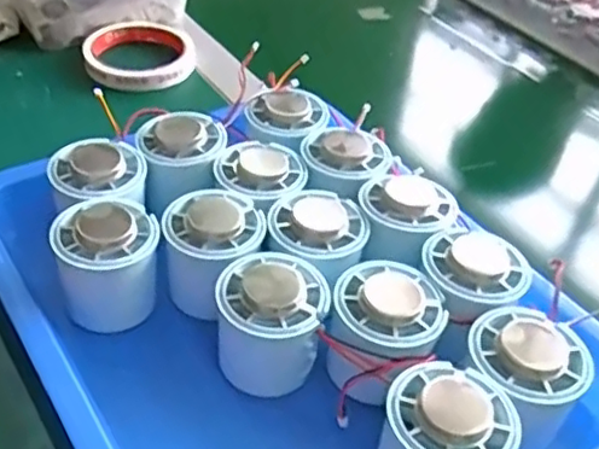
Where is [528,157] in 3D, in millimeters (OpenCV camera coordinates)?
(398, -117, 1257)

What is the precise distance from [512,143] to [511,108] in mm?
63

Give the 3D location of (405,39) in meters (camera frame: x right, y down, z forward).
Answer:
(0.414, -0.728, 2.814)

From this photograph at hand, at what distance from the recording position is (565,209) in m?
1.34

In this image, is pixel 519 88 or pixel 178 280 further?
pixel 519 88

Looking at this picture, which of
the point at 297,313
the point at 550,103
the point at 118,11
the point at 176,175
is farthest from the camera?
the point at 550,103

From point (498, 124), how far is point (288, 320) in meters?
1.01

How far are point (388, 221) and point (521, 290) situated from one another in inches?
3.08

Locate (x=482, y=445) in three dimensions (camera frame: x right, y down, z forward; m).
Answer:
(0.074, 0.090, 0.294)

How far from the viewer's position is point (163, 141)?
430 mm

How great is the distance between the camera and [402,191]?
409 mm

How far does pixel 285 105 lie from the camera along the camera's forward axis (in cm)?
46.3

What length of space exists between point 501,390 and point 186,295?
17.0cm

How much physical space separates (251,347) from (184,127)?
0.472ft

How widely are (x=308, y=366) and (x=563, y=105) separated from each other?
0.97 m

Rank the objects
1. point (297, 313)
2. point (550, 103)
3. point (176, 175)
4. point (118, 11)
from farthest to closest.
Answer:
1. point (550, 103)
2. point (118, 11)
3. point (176, 175)
4. point (297, 313)

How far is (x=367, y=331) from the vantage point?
0.34 m

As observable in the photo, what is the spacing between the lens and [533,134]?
1.24 meters

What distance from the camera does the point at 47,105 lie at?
1.871 ft

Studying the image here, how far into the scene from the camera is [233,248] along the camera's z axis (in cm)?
36.8

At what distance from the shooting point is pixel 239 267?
0.36 meters

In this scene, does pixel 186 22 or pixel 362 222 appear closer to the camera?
pixel 362 222

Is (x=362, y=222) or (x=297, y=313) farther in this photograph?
(x=362, y=222)
